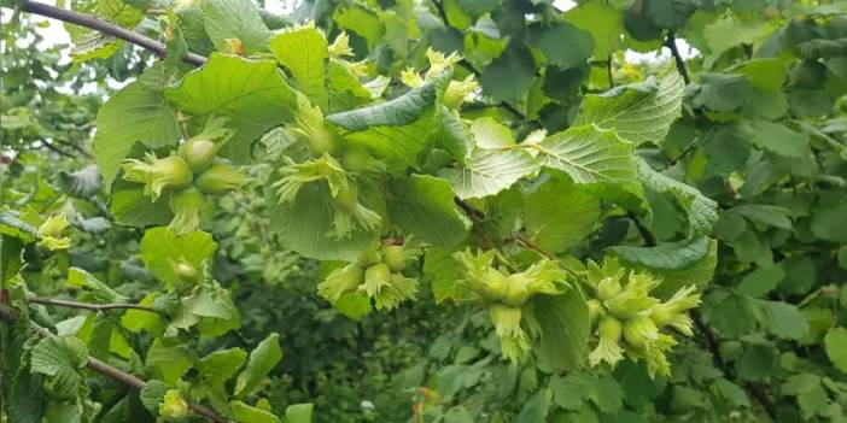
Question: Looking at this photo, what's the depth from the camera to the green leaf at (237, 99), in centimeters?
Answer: 97.8 cm.

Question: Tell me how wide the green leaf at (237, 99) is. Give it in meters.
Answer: 0.090 m.

